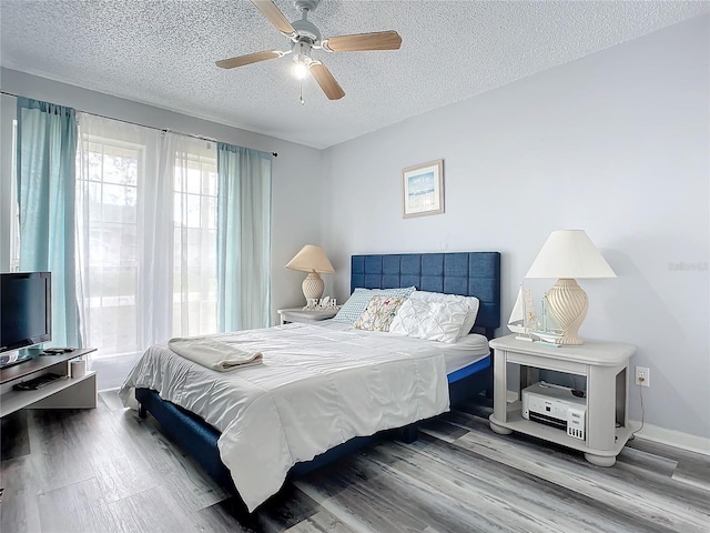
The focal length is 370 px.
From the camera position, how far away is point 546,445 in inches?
95.9

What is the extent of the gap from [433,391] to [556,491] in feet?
2.83

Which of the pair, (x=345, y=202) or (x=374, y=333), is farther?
(x=345, y=202)

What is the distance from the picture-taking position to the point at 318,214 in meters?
5.20

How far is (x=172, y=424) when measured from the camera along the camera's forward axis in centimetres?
227

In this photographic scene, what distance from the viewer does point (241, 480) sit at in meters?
1.64

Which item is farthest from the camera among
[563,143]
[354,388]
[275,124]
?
[275,124]

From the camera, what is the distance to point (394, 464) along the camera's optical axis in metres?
2.20

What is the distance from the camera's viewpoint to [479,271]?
131 inches

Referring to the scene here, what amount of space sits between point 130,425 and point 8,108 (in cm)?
271

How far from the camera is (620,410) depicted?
8.31 ft

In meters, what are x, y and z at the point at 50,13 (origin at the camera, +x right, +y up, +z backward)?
(-1.93, 1.60, -2.37)

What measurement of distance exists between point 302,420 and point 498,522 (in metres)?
1.01

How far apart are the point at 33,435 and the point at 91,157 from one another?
2.29m

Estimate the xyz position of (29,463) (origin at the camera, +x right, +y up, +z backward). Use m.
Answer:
(-1.88, -1.14, -2.16)

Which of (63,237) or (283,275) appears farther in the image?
(283,275)

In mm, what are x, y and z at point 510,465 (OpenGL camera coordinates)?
(912, -1165, -2188)

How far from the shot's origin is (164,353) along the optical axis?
8.59 feet

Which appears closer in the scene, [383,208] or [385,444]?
[385,444]

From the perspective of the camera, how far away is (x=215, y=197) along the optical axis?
4109 millimetres

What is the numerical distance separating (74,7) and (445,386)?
3.41 m

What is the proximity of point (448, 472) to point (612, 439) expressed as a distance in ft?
3.28

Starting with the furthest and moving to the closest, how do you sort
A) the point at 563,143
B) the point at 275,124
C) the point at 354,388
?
the point at 275,124 → the point at 563,143 → the point at 354,388
